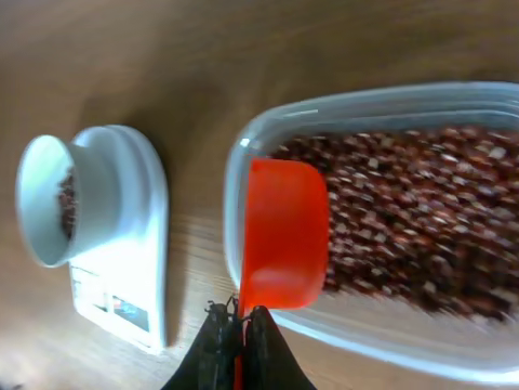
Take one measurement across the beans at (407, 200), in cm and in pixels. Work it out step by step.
Real span ≈ 8.6 cm
Endpoints: (395, 296), (416, 130)
Apparent span = √((416 - 395)² + (296 - 130)²) = 167 px
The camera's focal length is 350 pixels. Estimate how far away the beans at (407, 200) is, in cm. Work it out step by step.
Depth = focal length × real span / apparent span = 350 × 8.6 / 167 = 18.0 cm
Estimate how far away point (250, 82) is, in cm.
28.6
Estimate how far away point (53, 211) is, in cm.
36.8
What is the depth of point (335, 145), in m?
0.192
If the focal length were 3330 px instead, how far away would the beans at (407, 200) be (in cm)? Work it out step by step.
Depth = focal length × real span / apparent span = 3330 × 8.6 / 167 = 171.5 cm
